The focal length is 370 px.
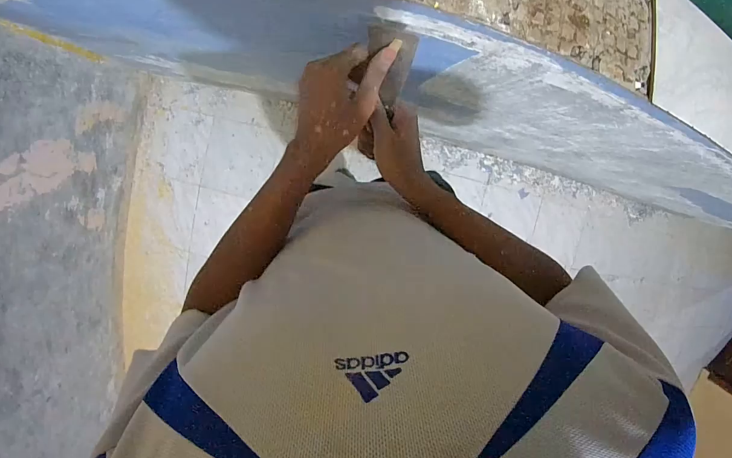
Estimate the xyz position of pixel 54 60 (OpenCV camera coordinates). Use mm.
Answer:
(-908, -450, 707)

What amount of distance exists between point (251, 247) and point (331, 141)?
137 mm

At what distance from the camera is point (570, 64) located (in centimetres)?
31.1

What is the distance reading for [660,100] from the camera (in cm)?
31.1

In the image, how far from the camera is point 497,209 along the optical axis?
1602mm

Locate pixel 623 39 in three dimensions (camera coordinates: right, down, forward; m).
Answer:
(0.290, -0.201, 0.300)

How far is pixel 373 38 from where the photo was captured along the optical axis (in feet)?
1.05

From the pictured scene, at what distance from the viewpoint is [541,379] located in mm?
188

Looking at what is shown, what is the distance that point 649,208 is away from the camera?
1.69 metres

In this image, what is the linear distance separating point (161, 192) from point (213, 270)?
1328 millimetres

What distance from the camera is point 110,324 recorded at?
1.49 metres

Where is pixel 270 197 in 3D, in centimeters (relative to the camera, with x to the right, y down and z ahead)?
(-9.9, -3.2, 37.9)

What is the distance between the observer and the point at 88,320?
1232 mm

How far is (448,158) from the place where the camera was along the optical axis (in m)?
1.54

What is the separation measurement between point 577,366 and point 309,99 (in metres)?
0.33

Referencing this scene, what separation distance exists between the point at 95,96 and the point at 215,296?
1122 millimetres
